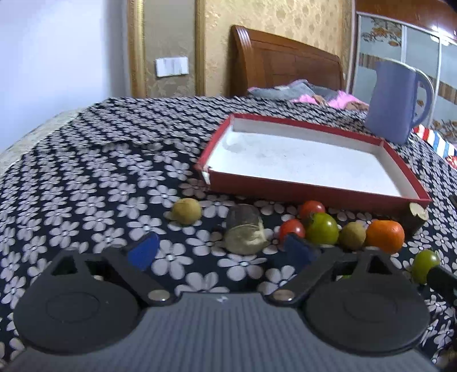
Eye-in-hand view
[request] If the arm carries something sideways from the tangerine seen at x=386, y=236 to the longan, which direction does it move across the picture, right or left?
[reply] left
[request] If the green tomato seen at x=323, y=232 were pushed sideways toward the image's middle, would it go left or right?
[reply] left
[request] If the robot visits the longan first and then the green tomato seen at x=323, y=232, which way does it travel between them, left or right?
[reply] right
